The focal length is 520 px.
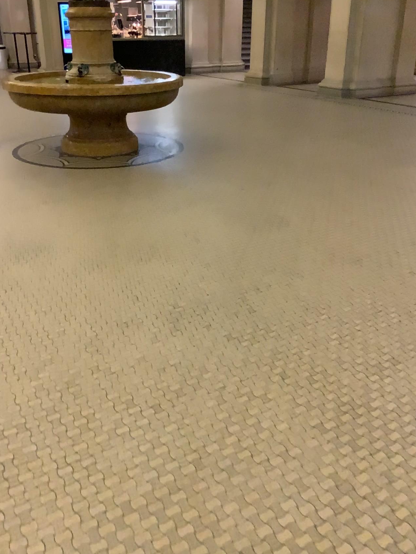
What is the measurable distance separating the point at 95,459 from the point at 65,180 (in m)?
3.49

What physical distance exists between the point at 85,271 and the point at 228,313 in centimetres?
95

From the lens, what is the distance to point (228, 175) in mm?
4949

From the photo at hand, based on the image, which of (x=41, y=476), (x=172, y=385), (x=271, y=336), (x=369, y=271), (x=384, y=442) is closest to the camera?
(x=41, y=476)

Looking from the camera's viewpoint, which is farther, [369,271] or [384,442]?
[369,271]

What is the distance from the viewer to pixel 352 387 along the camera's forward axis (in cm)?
214

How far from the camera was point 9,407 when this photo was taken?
78.9 inches

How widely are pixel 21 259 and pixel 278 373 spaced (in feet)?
6.02

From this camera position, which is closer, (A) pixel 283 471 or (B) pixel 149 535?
(B) pixel 149 535

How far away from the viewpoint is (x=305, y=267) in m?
3.16

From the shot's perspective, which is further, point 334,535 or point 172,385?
point 172,385

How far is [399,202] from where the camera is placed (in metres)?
4.24

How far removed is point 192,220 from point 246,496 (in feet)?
8.19

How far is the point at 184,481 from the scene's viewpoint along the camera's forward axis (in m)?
1.70

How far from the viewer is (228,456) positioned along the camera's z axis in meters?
1.80

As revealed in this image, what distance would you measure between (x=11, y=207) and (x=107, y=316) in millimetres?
1984

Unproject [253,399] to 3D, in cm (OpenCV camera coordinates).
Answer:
(18, 48, 206)

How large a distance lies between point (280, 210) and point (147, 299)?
5.63ft

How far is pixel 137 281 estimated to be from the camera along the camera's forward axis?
296 centimetres

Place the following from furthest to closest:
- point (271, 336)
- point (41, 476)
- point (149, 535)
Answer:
point (271, 336)
point (41, 476)
point (149, 535)

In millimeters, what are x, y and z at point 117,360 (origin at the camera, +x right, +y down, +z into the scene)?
(-391, 363, 2285)

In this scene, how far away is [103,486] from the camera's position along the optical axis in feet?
5.50

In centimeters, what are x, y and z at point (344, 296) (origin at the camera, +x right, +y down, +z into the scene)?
(73, 10, 283)
